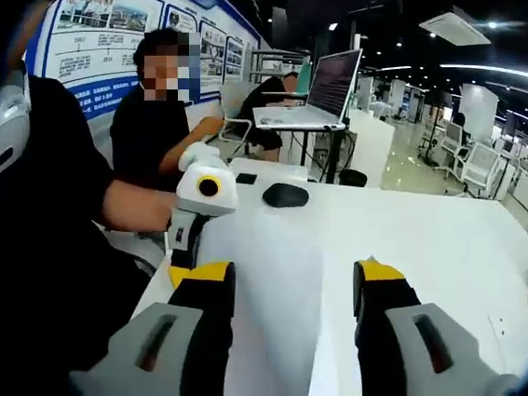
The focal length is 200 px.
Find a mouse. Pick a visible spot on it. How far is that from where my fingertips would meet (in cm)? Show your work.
Where the fingertips would meet: pixel (309, 254), depth ~ 12.8 cm
Mouse: pixel (286, 195), depth ~ 43.6 cm
Ahead = object depth - fingertip depth = 43.6 - 12.8 = 30.8 cm
Right of the fingertips ~ -2.7 cm
Down from the fingertips ~ -1.0 cm
Straight-line distance = sqrt(ahead**2 + right**2 + down**2) = sqrt(30.8**2 + (-2.7)**2 + (-1.0)**2) = 30.9 cm
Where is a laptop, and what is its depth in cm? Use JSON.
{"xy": [325, 88], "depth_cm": 67.3}
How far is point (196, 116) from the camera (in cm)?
236.0
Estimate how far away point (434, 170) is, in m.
3.152
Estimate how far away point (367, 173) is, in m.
1.999
